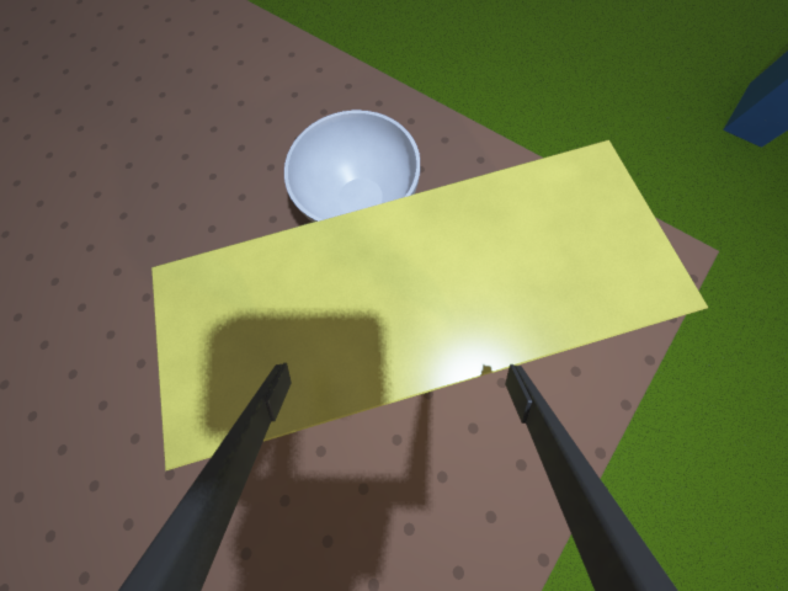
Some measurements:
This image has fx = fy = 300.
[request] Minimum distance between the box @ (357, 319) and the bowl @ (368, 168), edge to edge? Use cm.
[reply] approx. 2.0 centimetres
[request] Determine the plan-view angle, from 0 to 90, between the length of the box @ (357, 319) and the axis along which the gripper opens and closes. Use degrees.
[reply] approx. 16°
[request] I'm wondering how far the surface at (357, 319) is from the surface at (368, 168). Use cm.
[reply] approx. 18.4 centimetres
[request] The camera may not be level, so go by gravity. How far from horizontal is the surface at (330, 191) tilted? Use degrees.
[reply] approx. 31°
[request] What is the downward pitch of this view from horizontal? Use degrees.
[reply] approx. 74°
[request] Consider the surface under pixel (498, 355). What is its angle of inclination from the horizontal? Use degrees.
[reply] approx. 0°
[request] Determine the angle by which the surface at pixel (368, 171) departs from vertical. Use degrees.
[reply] approx. 60°
